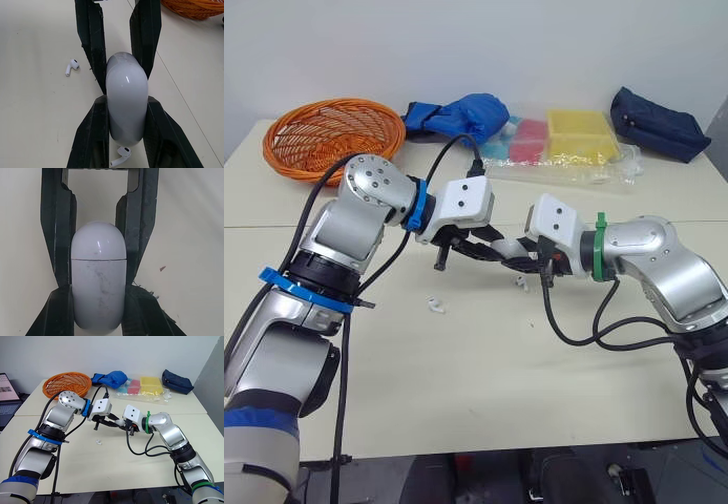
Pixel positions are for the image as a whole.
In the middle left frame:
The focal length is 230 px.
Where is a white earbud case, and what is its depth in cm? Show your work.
Position in the image: (98, 283)
Opposite edges: (99, 222), (99, 333)
Apparent span = 333 - 222 = 111 px
True span ~ 4.2 cm
Depth = focal length * true span / apparent span = 230 * 4.2 / 111 = 8.7 cm
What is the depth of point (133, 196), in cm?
9.9
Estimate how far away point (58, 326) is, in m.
0.069
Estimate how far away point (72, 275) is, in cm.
8.6
